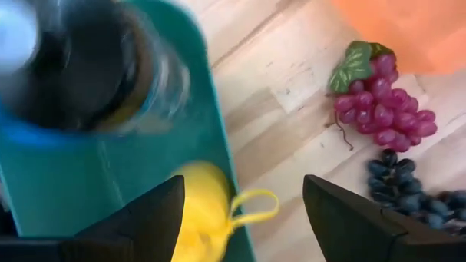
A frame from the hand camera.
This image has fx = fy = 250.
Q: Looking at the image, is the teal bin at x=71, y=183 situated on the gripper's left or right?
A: left
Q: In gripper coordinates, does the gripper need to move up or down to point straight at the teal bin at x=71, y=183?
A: down
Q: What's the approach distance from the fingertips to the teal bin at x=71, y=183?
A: ~0.137m
